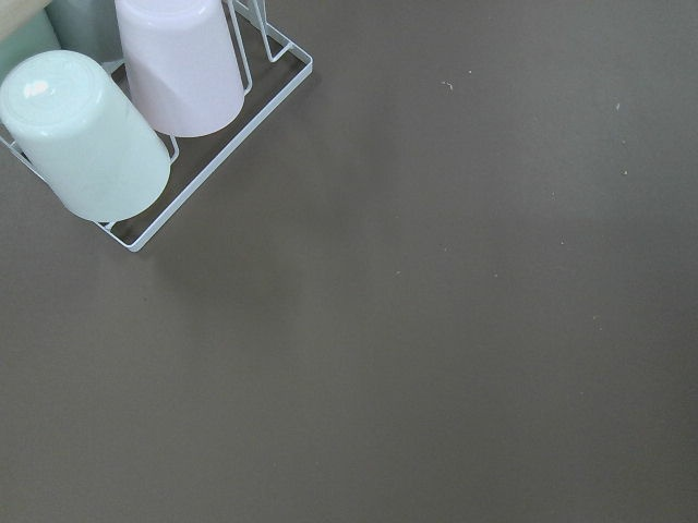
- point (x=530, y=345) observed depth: 41.6 cm
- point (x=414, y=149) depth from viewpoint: 44.9 cm
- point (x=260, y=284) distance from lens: 40.6 cm
